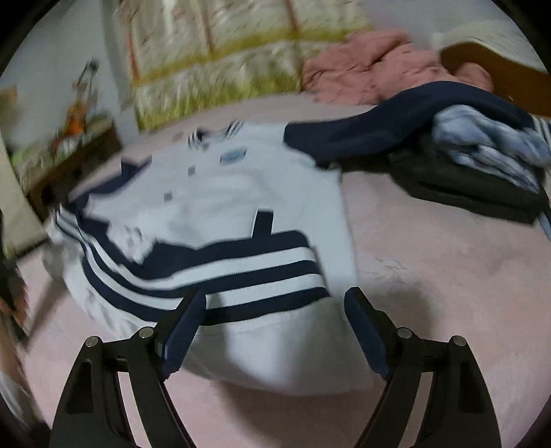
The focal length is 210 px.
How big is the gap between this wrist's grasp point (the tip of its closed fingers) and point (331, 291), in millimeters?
54

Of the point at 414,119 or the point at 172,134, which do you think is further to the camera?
the point at 172,134

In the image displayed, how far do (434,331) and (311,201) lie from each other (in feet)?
0.64

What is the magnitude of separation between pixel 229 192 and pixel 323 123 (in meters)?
0.26

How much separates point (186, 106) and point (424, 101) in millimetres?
1345

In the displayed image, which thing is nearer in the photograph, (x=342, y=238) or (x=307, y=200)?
(x=342, y=238)

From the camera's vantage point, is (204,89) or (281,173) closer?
(281,173)

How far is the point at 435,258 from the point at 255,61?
1.24 m

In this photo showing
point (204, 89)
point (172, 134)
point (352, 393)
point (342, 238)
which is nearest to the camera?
point (352, 393)

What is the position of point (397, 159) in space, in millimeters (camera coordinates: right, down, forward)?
(162, -97, 235)

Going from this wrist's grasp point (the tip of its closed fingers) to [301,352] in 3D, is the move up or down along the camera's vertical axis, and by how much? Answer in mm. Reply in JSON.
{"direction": "down", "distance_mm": 36}

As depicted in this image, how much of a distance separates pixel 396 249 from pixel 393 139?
0.500 ft

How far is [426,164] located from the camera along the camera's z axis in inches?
7.78

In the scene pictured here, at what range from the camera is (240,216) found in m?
0.26

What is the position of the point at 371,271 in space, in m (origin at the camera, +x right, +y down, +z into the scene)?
(0.086, 0.035, 0.174)

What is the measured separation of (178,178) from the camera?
0.42 metres

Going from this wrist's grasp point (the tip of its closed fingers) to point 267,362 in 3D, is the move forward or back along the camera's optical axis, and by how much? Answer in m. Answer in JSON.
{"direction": "back", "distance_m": 0.019}

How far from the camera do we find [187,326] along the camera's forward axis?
0.284 feet

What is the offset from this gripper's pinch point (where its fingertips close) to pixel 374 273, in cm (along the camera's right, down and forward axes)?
(8.7, -0.1, 4.2)

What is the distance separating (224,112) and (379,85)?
712 mm

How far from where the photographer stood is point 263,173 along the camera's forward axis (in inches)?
13.73

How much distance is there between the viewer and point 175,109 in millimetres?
1086

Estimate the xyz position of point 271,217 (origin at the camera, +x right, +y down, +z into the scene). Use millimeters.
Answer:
(-4, -18, 251)

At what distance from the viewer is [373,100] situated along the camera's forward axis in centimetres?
63.5

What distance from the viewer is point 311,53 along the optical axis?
0.84m

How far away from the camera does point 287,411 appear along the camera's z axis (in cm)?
10.0

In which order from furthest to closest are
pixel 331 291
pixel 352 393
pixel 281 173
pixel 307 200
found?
1. pixel 281 173
2. pixel 307 200
3. pixel 331 291
4. pixel 352 393
